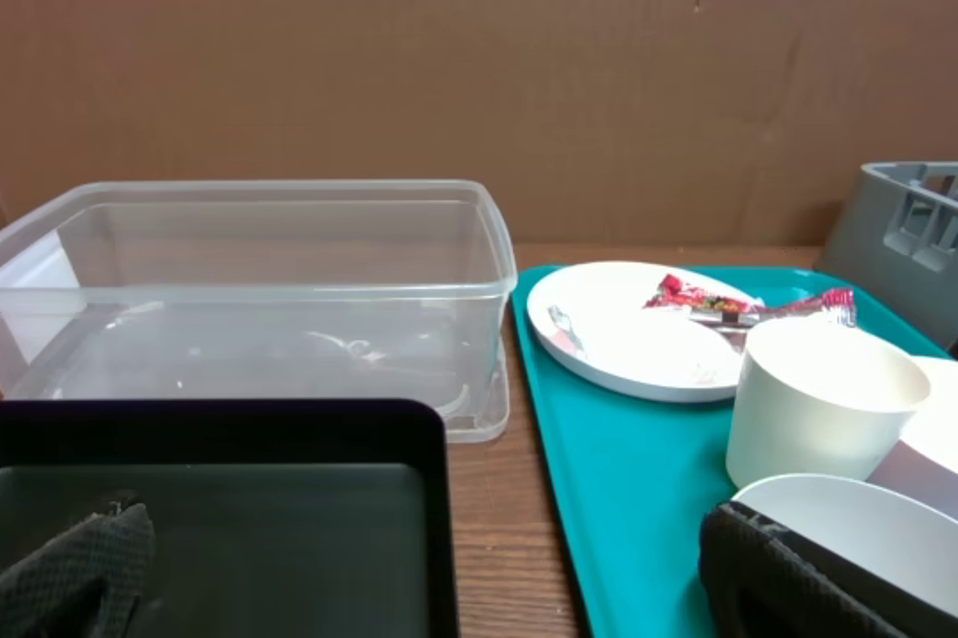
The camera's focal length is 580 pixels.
Looking at the image, is the teal tray at (634, 451) situated on the gripper's left or right? Use a full sentence. To bring the tool in line with the teal tray at (634, 451), nudge it right.
Determine how far the end effector tips are from the black tray at (291, 488). (Unit: centimetres) Use a full sentence. The gap from the gripper tips to the black tray at (291, 488) is around 23.9 cm.
Looking at the image, is the cup at (843, 417) situated on the gripper's left or right? Use a full sentence. From the hand's current position, the cup at (843, 417) is to the right.
How far ahead of your fingertips is the cup at (843, 417), counting only the way the gripper faces? (Unit: centimetres) Use a full sentence. The forward offset of the cup at (843, 417) from the gripper's fingertips along the approach axis is 13.4 cm.
What's the approach distance from the fingertips to the teal tray at (634, 451)? (Unit: centimetres) Use a full sentence. Looking down the gripper's axis, the fingertips are behind the teal tray at (634, 451) by 20.0 cm.
